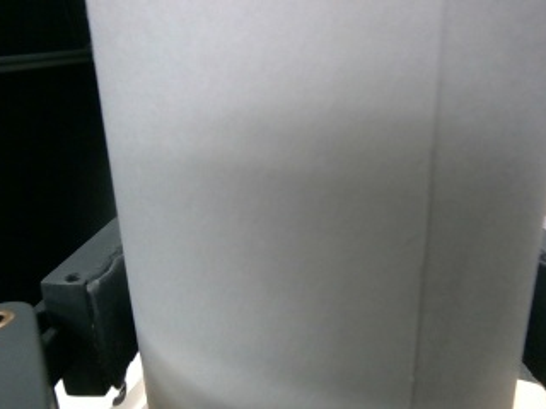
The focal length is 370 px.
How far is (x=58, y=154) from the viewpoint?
112.7cm

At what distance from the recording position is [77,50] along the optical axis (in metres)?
1.13

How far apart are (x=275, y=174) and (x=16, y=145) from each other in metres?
1.21

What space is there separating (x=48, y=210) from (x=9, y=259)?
169 mm

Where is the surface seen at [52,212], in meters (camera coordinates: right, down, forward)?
(-0.664, 0.023, 1.129)

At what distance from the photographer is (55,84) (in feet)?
3.58

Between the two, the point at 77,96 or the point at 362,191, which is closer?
the point at 362,191

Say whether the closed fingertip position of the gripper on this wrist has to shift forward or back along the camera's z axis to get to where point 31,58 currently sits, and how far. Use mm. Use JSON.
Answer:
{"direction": "forward", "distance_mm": 907}

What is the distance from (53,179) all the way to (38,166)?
0.197 ft

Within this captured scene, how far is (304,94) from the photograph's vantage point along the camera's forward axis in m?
0.04

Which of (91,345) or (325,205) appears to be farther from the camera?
(91,345)

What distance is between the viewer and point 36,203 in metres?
1.09

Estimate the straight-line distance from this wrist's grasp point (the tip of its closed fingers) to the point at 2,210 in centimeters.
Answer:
115.9

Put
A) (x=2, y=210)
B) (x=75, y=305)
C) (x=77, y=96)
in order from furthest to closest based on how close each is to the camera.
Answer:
1. (x=77, y=96)
2. (x=2, y=210)
3. (x=75, y=305)

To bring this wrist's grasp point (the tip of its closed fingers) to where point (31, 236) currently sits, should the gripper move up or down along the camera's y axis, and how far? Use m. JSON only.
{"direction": "down", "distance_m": 0.085}

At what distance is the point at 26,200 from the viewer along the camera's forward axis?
1060 mm

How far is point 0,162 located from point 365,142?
1.20 m

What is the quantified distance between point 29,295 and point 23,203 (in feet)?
0.89

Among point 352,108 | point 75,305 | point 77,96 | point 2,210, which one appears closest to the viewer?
point 352,108

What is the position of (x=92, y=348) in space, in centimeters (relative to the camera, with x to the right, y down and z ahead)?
(-3.3, 2.7, 6.9)

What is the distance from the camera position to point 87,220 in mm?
1238

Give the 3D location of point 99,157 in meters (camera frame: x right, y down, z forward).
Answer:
(-0.576, -0.157, 1.249)

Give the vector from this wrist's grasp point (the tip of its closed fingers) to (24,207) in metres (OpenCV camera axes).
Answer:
(-0.711, 0.001, 0.947)

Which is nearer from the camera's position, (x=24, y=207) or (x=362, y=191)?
(x=362, y=191)

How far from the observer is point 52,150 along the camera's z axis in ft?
3.64

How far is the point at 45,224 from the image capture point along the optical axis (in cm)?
111.6

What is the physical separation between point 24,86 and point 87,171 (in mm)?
302
